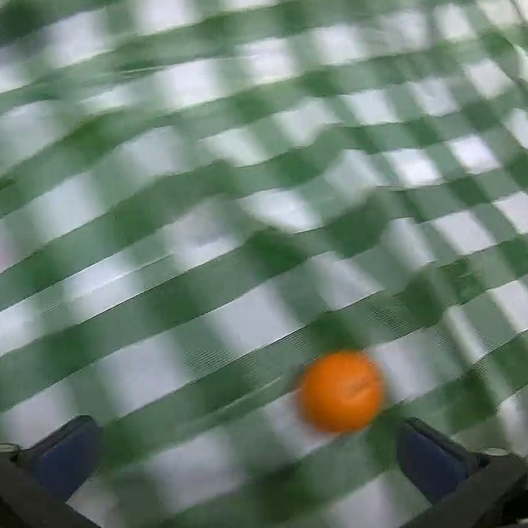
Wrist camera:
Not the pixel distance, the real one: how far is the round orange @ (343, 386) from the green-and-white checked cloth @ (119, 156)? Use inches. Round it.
7 inches
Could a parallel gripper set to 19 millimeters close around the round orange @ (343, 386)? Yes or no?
no
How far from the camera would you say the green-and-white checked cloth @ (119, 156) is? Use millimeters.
257 millimeters
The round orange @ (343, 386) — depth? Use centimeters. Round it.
19 centimeters
